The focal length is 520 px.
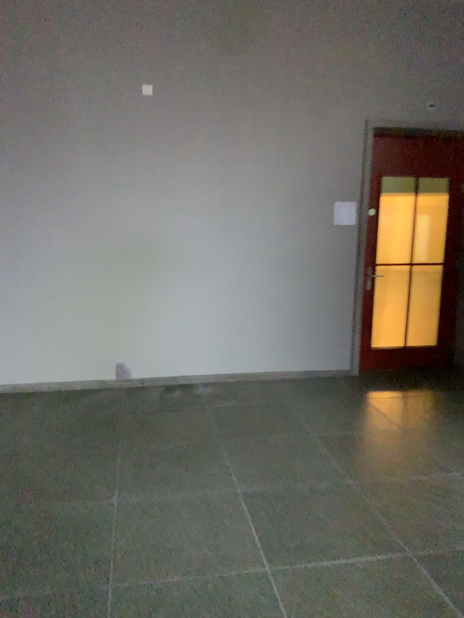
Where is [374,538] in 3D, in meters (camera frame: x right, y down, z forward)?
(0.70, 1.15, 2.52)

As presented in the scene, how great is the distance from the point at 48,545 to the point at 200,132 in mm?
3434

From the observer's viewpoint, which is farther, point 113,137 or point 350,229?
point 350,229

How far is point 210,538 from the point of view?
8.19 ft

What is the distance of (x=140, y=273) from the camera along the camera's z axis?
464 centimetres

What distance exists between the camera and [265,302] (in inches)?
193

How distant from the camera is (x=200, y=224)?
15.4ft

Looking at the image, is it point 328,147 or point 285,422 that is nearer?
point 285,422

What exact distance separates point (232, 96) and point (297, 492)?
10.9ft

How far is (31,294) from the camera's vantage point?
4.51 meters

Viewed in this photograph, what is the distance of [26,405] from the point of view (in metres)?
4.22

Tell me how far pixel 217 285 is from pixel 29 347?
1771 mm

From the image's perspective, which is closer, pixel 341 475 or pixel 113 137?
pixel 341 475

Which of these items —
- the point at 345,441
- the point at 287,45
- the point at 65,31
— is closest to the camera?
the point at 345,441

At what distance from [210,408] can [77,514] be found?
1693mm

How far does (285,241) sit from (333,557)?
3.01m

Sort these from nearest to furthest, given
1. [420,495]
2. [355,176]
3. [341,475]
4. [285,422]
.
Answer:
[420,495]
[341,475]
[285,422]
[355,176]

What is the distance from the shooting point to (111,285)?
462 centimetres

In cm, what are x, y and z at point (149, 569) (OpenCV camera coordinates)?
(-36, 118, 227)

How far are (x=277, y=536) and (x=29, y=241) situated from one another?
3.21 m

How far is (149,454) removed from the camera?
3.38 m

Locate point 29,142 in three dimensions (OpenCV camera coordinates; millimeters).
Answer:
(-1682, -1332, 4301)

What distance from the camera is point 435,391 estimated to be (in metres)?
4.69
